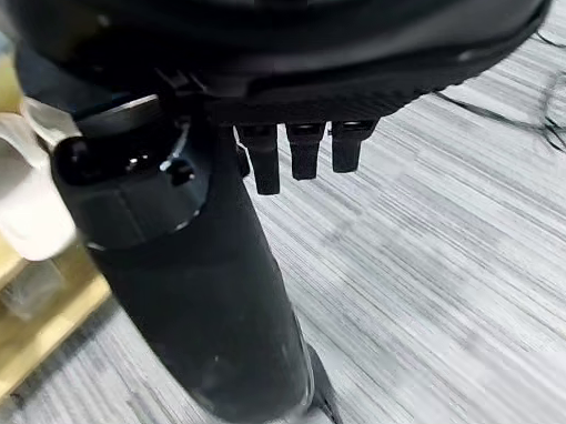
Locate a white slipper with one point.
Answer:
(11, 185)

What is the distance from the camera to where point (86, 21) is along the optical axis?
42mm

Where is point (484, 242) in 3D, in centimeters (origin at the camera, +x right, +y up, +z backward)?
(36.8, -5.5, -63.1)

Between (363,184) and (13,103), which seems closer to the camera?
(13,103)

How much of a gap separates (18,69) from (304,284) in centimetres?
62.4

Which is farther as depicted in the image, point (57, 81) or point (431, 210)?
point (431, 210)

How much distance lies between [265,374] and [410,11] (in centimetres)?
10.8

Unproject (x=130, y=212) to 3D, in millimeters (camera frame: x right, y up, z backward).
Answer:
(-32, 0, -69)

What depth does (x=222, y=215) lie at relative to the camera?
8.0 centimetres

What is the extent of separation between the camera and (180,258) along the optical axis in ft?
0.26

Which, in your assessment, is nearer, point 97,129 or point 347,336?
point 97,129

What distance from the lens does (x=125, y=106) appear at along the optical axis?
0.06m

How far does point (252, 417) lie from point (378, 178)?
649mm

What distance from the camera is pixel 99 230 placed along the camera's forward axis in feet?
0.24

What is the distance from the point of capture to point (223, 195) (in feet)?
0.26

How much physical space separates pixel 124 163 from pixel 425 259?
0.65 meters

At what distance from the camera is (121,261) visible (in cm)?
7.8

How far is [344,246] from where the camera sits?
2.200 ft
